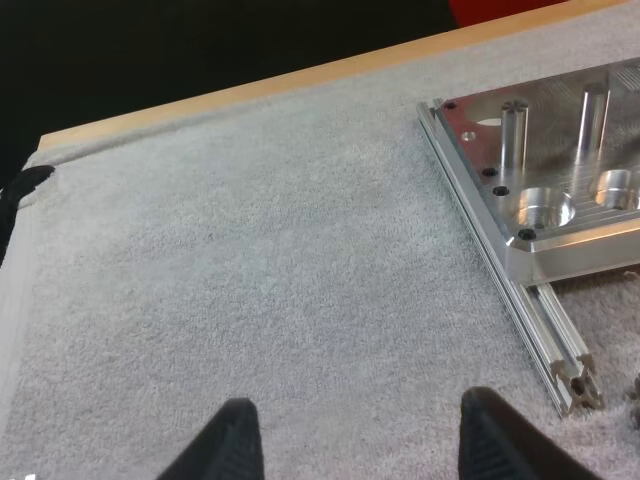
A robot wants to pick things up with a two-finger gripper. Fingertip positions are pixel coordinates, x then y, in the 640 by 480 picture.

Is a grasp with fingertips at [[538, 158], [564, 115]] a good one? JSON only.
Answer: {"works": false, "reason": "slips"}

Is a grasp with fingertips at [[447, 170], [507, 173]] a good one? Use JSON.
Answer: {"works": false, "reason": "misses"}

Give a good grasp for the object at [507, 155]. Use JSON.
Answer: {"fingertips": [[482, 146], [542, 146]]}

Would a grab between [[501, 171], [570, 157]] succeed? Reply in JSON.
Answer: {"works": false, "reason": "misses"}

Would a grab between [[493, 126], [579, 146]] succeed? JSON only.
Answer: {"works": false, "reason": "slips"}

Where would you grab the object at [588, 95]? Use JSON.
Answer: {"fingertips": [[558, 136], [624, 123]]}

